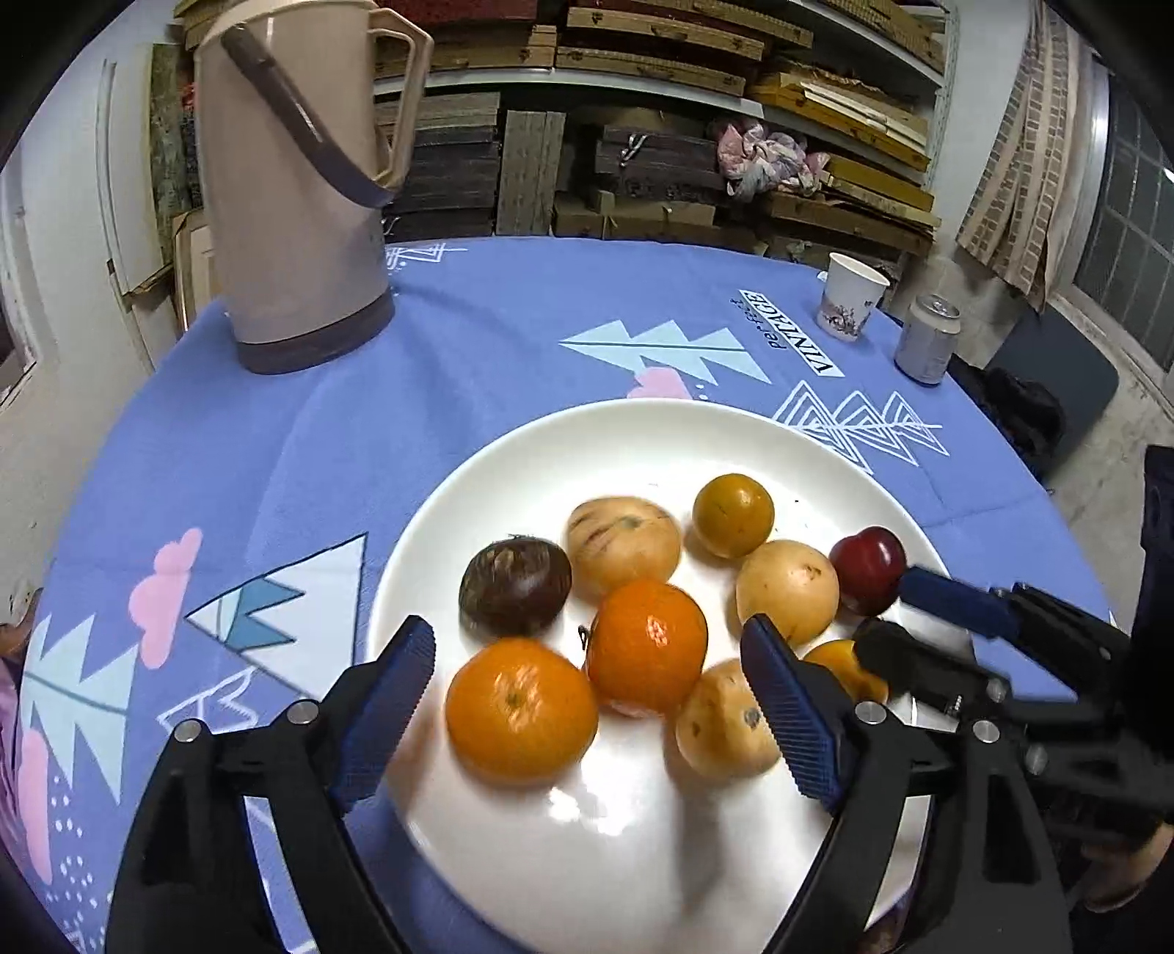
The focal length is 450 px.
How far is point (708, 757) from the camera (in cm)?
12.6
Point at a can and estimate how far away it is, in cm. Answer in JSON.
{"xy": [929, 338], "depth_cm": 34.8}
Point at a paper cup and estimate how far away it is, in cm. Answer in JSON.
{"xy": [848, 305], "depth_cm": 39.1}
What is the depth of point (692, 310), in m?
0.403
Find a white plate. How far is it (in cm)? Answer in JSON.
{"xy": [624, 845], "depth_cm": 12.2}
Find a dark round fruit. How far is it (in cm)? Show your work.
Pixel: (516, 588)
Edges: (460, 586), (571, 586)
Apparent size = 571 - 460 = 111 px
Physical size ~ 4.2 cm
Depth = focal length * physical size / apparent size = 450 * 4.2 / 111 = 17.0 cm
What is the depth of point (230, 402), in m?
0.266
